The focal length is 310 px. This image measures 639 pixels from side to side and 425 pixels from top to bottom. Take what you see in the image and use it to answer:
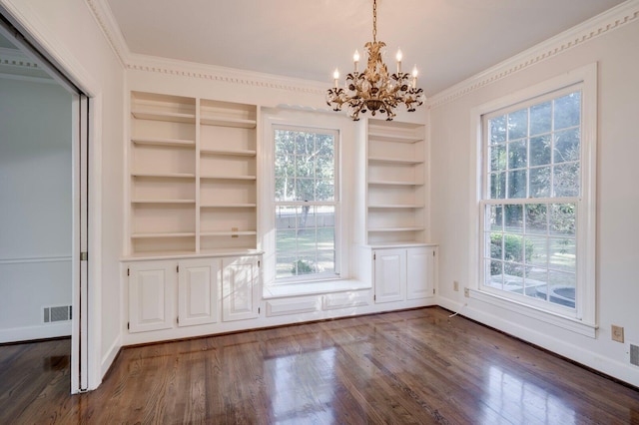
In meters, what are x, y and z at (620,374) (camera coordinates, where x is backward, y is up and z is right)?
(-2.34, -1.23, 2.28)

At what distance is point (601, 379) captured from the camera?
7.79 ft

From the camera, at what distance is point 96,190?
2.26 meters

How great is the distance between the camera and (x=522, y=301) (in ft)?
10.4

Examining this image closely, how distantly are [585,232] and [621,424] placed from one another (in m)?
1.40

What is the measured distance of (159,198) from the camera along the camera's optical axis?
3355 millimetres

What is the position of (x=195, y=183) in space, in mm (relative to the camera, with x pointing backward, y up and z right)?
(-3438, 327, -1382)

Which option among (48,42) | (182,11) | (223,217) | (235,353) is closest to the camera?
(48,42)

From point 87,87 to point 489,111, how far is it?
3767 millimetres

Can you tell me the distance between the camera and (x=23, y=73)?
9.60ft

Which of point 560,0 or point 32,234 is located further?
point 32,234

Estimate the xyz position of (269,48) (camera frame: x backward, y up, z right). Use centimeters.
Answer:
(-296, 157, -48)

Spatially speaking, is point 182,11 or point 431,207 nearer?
point 182,11

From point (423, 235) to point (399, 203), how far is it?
576 millimetres

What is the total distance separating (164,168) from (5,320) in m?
2.02

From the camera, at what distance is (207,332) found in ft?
10.5

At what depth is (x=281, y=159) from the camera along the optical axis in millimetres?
3850

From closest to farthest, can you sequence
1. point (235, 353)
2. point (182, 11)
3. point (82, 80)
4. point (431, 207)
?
point (82, 80), point (182, 11), point (235, 353), point (431, 207)

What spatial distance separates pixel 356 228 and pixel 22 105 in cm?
377

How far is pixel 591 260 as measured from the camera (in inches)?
101

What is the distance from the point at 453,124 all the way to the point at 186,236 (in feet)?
11.6

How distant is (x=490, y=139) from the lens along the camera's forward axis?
3.56 meters

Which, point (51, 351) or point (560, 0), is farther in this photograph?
point (51, 351)
